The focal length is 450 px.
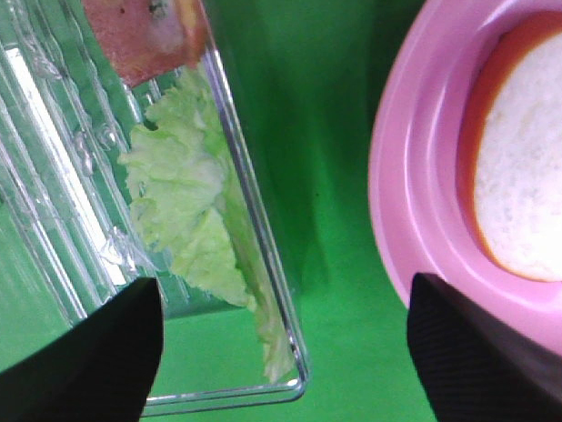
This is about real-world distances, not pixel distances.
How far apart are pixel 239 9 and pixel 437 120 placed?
8.0 centimetres

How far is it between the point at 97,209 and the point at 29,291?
2.51 inches

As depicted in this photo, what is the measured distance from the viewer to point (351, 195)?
184 mm

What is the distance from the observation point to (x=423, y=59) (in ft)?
0.444

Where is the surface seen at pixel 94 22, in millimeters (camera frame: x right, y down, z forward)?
(-67, -68, 161)

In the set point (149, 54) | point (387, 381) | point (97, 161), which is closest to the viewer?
point (149, 54)

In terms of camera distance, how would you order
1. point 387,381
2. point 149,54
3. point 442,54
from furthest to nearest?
point 387,381
point 149,54
point 442,54

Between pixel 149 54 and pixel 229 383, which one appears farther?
pixel 229 383

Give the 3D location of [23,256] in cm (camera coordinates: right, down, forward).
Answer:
(-12.1, 2.1, 21.5)

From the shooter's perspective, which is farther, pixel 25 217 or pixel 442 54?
pixel 25 217

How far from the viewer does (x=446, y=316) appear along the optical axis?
0.321 ft

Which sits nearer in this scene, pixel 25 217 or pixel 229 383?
pixel 25 217

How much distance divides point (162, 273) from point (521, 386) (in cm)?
16.8

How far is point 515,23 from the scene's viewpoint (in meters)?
0.144

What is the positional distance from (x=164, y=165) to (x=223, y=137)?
0.070 meters

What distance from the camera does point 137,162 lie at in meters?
0.187

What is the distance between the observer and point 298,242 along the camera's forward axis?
0.197m

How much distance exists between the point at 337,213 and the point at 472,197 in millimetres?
53

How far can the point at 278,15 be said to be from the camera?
15.6 centimetres

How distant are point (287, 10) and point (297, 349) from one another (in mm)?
118

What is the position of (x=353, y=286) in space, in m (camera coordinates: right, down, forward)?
(0.033, 0.034, 0.204)

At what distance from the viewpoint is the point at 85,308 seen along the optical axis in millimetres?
226

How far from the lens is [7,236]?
0.694ft
